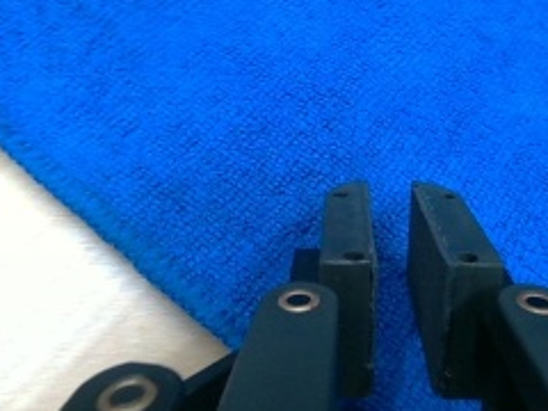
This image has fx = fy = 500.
What's the camera's distance to the towel @ (425,60)? I need it in m. A rough figure will do. Answer in a sentence.
Answer: The estimated depth of the towel @ (425,60) from the camera is 0.16 meters.
What is the Euclidean distance between the spot at (336,245) and the towel @ (425,60)? I need it in m. A rough figure will do. Answer in a sentence.
Answer: The spot at (336,245) and the towel @ (425,60) sit about 0.10 meters from each other.
Is the spot at (227,23) at less than 0.079 meters from the camera? Reply YES or NO.
Answer: NO
Would you say the spot at (492,138) lies more than 0.08 meters from where the camera is? Reply YES or NO.
Answer: YES
Please estimate how far the spot at (492,138) lies from the spot at (309,108). I need it in m. A rough figure will do. Answer in a sentence.
Answer: The straight-line distance between the spot at (492,138) and the spot at (309,108) is 0.06 meters.
nearer the camera? the spot at (350,224) or the spot at (195,206)
Answer in a sentence.
Answer: From the camera's viewpoint, the closer of the spot at (350,224) and the spot at (195,206) is the spot at (350,224).
Estimate how far from the lens the spot at (336,245) is. I need it in m. A rough figure will do. Answer in a sentence.
Answer: The spot at (336,245) appears at a camera distance of 0.08 meters.
how about the spot at (309,108), is it farther than 0.4 meters from the camera
Reply YES or NO.
Answer: NO
